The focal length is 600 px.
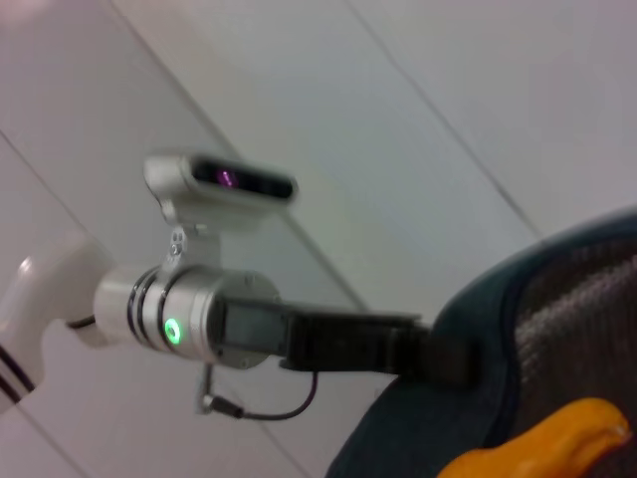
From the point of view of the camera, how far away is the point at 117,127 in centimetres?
110.2

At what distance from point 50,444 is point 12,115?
59.9 centimetres

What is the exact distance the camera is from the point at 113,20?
1.080 m

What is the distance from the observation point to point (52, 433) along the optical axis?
1.103 m

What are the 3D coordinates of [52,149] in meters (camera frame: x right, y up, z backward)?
(-0.494, 0.164, -1.101)

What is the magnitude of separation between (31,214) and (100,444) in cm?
43.9

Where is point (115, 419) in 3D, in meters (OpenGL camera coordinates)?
(-0.381, -0.326, -1.107)

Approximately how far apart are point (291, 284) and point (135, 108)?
1.401ft

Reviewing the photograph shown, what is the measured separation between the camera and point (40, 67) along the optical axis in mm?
1083

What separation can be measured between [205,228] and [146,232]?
80.3cm

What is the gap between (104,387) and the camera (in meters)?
1.097

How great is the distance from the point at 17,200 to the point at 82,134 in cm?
16.9

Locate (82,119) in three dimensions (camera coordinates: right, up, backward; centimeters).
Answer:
(-43.8, 22.0, -109.6)

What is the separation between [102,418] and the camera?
110.5 cm

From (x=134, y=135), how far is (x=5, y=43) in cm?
26.9

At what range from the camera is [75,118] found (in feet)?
3.595

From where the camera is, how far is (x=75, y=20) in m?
1.081

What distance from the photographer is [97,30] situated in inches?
42.63
